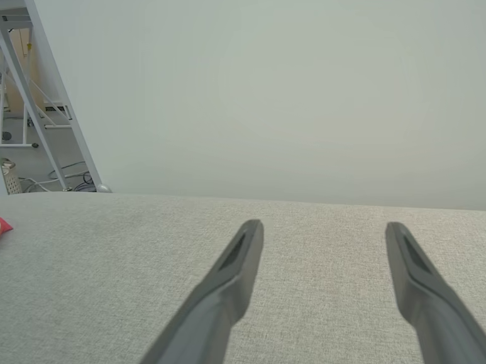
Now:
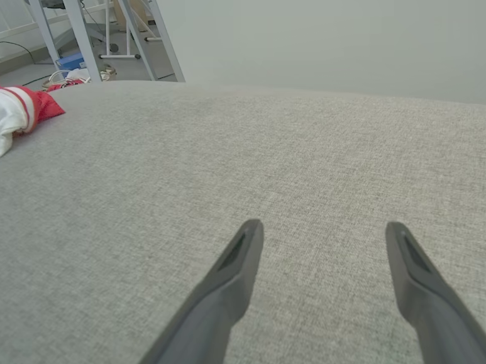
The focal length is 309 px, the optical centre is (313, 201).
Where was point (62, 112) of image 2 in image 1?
[11, 227]
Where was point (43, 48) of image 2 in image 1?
out of view
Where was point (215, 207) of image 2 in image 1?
[156, 288]
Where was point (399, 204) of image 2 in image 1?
[258, 273]
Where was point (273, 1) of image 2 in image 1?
[182, 127]
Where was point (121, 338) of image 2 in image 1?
[115, 359]
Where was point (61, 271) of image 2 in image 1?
[64, 335]
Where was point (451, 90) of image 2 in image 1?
[315, 187]
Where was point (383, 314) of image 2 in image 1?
[244, 324]
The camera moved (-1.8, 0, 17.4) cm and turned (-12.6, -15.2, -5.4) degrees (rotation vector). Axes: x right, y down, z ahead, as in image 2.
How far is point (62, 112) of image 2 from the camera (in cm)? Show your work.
Same point in image 1: (11, 227)
Lens distortion: too large to triangulate
Depth by eye ≈ 33.3 cm
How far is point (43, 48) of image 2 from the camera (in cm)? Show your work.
Same point in image 1: out of view, so can't triangulate
Depth by eye ≈ 243.0 cm
